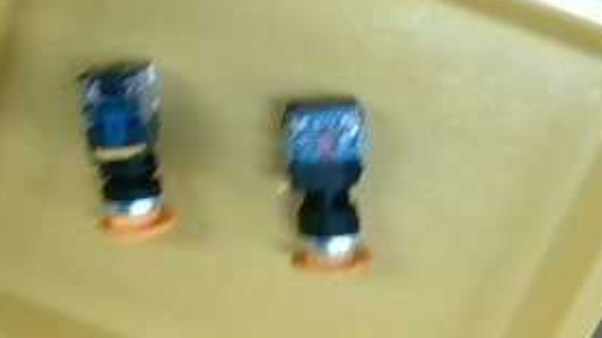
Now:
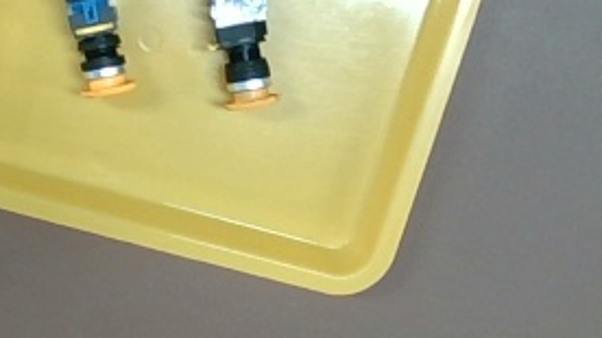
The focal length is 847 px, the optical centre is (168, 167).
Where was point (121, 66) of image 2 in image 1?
[156, 197]
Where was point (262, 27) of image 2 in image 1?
[356, 166]
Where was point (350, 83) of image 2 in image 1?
[474, 242]
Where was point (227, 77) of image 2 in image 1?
[301, 224]
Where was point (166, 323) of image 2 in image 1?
out of view
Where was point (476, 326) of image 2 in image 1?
out of view
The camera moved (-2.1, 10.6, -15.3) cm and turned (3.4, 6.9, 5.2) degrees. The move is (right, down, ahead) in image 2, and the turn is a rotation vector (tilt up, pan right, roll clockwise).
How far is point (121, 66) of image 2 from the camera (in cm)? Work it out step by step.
In image 1: (156, 197)
Lens distortion: small
With the camera's turn undone = (156, 197) rotated by (-3.4, -6.9, -5.2) degrees = (58, 254)
Disparity in y = 254 - 66 = 188 px
Pixels from centre = 254 - 167 = 87 px
Depth = (focal length * move down - pixels from centre * move ahead) / disparity = (847 * 10.6 - 87 * (-15.3)) / 188 = (8978.2 - (-1331.1)) / 188 = 10309.3 / 188 = 54.8 cm
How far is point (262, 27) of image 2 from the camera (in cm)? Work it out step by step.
In image 1: (356, 166)
Lens distortion: small
With the camera's turn undone = (356, 166) rotated by (-3.4, -6.9, -5.2) degrees = (253, 204)
Disparity in y = 204 - 27 = 177 px
Pixels from centre = 204 - 167 = 37 px
Depth = (focal length * move down - pixels from centre * move ahead) / disparity = (847 * 10.6 - 37 * (-15.3)) / 177 = (8978.2 - (-566.1)) / 177 = 9544.3 / 177 = 53.9 cm
